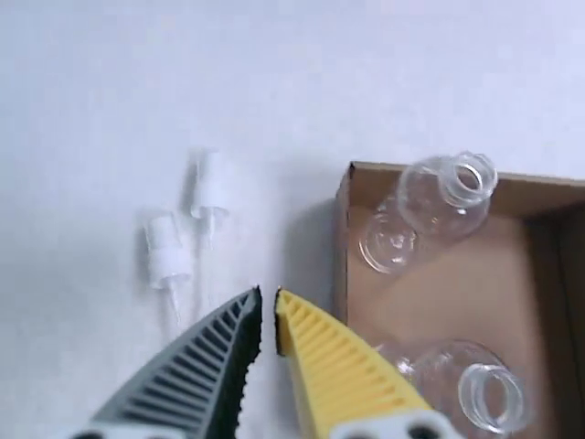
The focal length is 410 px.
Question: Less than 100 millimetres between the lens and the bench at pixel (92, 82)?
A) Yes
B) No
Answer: B) No

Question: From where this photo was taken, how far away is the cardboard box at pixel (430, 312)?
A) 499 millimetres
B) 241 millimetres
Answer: B) 241 millimetres

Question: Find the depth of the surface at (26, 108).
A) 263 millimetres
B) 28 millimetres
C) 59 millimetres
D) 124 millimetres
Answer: A) 263 millimetres

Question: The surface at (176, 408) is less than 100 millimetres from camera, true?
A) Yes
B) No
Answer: A) Yes

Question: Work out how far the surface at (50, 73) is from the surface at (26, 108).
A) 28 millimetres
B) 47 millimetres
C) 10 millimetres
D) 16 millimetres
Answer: A) 28 millimetres

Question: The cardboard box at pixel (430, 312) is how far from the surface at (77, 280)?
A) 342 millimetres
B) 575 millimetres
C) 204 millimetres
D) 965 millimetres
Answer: C) 204 millimetres

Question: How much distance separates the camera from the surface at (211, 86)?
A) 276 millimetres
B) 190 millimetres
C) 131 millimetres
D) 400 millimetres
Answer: A) 276 millimetres

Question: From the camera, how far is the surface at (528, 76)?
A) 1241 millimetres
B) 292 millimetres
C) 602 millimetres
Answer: B) 292 millimetres

